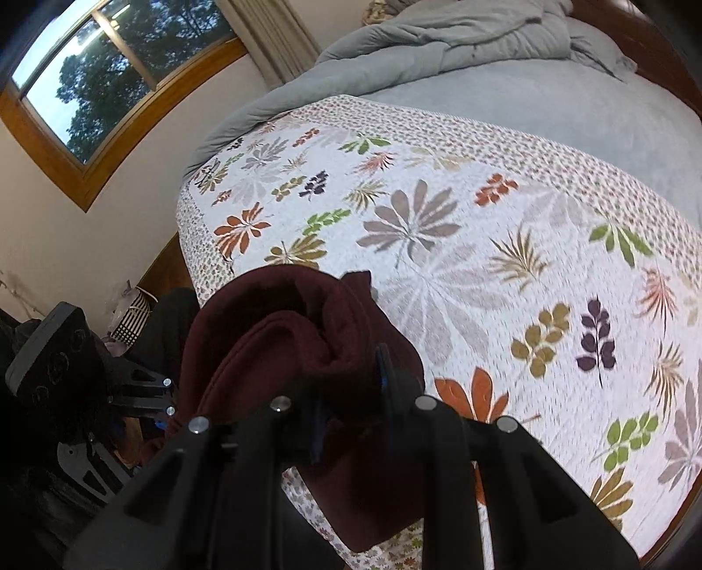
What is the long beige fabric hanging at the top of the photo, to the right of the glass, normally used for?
It is a curtain, used to cover a window and block light or give privacy.

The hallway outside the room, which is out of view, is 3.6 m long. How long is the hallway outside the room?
3.6 m long

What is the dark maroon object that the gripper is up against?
It is a folded or bunched-up piece of maroon cloth.

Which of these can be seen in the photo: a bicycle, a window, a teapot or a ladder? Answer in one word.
Window

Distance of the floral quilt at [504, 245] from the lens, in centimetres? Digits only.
33.6

